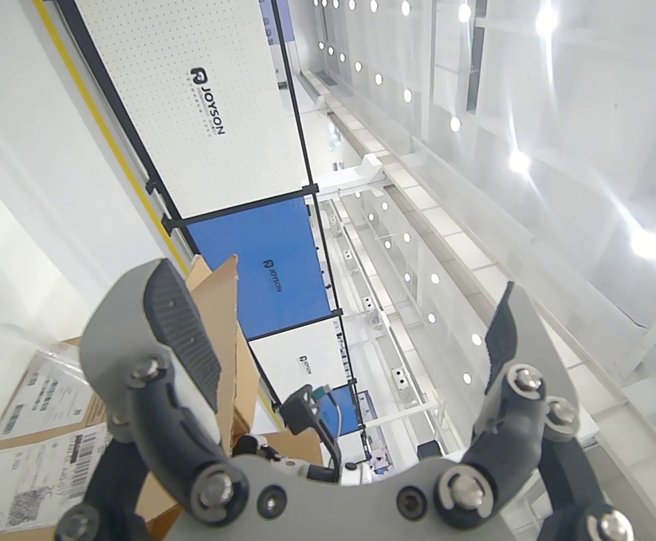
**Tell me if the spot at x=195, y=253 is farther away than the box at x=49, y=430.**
yes

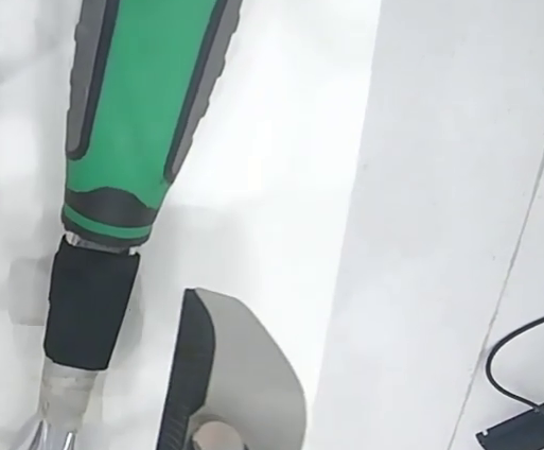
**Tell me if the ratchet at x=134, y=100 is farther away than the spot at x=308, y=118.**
no

